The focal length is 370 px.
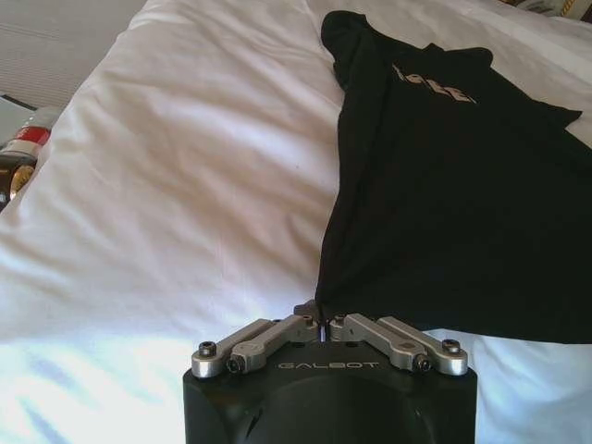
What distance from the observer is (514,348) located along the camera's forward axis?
0.999 ft

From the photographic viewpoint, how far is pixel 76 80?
0.704 m

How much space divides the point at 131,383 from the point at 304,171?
0.723ft

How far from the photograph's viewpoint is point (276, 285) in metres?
0.246

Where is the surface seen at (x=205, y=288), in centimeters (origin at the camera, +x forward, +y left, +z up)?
(23.2, 5.8, -3.9)

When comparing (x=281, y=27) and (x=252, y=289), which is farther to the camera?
(x=281, y=27)

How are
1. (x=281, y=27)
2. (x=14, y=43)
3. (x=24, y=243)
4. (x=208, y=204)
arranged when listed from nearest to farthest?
(x=24, y=243), (x=208, y=204), (x=281, y=27), (x=14, y=43)

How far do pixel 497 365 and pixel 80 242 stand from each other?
330mm

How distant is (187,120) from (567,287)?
380 mm

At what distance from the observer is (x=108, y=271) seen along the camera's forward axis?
0.220 meters

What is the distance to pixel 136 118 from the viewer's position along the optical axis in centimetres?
33.0

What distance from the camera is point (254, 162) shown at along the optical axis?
0.330m

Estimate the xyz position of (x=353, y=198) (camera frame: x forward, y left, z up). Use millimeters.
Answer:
(314, -49, 25)

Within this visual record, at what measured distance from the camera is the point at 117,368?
19.8 cm

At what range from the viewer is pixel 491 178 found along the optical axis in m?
0.393

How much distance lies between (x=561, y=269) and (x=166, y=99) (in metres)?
0.413

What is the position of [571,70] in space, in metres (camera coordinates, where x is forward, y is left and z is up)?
(1.016, -0.771, 0.441)

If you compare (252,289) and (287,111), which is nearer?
(252,289)

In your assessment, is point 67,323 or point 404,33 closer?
point 67,323

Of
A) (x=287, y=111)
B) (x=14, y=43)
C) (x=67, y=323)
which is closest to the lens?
(x=67, y=323)

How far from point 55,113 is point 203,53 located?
23.0cm

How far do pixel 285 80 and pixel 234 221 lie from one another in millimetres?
272

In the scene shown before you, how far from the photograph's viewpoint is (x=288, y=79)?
0.468 m
